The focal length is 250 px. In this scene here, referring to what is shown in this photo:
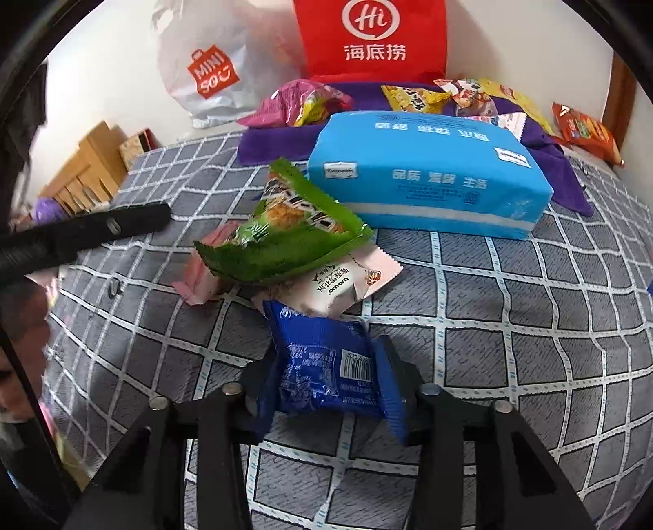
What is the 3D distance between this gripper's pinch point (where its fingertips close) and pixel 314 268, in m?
0.043

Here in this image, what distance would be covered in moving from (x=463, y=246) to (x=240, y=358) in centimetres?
15.6

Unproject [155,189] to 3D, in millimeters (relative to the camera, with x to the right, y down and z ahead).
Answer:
(-241, -120, 268)

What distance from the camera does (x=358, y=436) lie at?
0.316 ft

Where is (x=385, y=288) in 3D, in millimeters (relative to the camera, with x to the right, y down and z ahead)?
(31, 6, 143)

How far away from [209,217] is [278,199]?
0.127 meters

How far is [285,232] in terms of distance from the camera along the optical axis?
0.112 meters

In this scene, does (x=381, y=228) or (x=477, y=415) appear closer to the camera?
(x=477, y=415)

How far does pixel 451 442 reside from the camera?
0.051 metres

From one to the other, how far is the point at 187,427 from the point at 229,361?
0.068 metres

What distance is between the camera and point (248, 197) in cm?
21.4

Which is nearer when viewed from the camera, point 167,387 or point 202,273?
point 167,387

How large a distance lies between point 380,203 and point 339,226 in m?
0.037

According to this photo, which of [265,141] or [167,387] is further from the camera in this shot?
[265,141]

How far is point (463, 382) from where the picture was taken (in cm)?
10.4

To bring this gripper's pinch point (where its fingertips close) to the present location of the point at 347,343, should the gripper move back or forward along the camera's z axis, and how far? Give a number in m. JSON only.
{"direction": "back", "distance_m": 0.022}

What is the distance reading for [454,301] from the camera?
131mm

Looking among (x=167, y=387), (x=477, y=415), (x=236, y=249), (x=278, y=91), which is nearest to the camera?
(x=477, y=415)

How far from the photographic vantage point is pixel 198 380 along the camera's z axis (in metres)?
0.123

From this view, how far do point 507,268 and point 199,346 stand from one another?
20.3cm

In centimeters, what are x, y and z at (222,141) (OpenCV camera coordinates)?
(-15.2, -19.1, 29.0)

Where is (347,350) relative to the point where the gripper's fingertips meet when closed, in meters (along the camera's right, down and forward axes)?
(0.006, -0.005, -0.025)

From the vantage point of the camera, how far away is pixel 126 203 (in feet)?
0.887

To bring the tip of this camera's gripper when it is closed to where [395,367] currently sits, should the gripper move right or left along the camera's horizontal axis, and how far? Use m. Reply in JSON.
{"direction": "right", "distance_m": 0.023}

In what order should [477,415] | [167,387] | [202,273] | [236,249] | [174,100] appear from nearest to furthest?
[477,415] < [236,249] < [167,387] < [202,273] < [174,100]

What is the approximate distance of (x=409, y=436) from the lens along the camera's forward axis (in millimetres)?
62

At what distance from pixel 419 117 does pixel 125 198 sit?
40.9 centimetres
